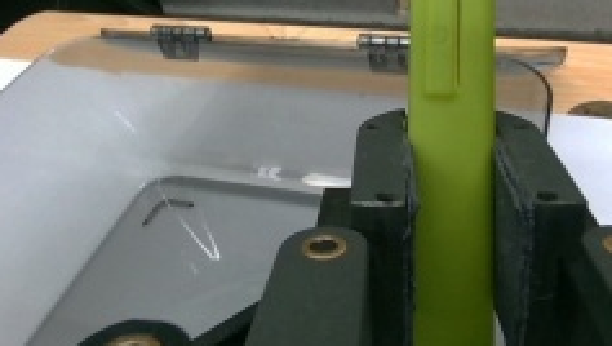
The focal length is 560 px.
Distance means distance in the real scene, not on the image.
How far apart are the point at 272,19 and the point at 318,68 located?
4.814 ft

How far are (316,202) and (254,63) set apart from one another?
3.39 inches

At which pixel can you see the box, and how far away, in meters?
(109,202), 0.334 meters

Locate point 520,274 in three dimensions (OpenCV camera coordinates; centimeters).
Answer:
(3.0, 1.4, 7.6)

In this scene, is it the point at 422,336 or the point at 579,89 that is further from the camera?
the point at 579,89

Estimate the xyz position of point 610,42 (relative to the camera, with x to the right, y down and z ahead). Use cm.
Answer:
(73.6, -31.3, 124.2)

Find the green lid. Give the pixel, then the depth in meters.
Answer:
[450, 9], 0.088 meters

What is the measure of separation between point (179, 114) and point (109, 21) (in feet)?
0.90

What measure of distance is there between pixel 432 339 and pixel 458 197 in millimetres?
24

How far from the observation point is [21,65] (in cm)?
48.5

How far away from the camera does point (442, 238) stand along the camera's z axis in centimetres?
9.1

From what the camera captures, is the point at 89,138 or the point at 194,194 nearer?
the point at 89,138

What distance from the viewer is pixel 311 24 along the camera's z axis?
1620 mm

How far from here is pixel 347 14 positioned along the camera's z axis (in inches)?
60.75

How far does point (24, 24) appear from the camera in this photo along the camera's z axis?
575mm

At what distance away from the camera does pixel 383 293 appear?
79 millimetres

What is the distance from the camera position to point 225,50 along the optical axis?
0.26m

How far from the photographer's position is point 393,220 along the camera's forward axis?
0.249ft

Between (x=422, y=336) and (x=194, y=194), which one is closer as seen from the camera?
(x=422, y=336)
